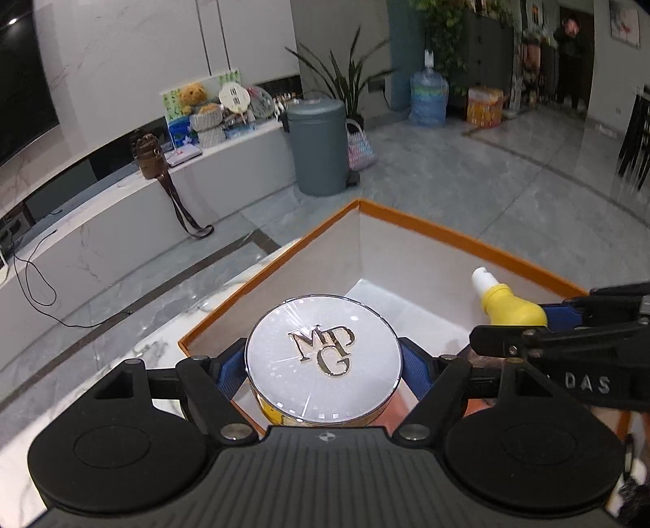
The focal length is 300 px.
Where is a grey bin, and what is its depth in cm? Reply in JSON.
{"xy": [321, 146], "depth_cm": 115.3}
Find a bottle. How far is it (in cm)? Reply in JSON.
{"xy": [510, 307], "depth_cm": 16.1}
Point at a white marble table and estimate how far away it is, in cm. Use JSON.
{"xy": [161, 347], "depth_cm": 31.9}
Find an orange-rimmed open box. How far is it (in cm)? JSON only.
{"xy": [427, 228], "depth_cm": 25.9}
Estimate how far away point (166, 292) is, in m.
0.99
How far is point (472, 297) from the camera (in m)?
0.27
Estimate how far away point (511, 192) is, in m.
1.23
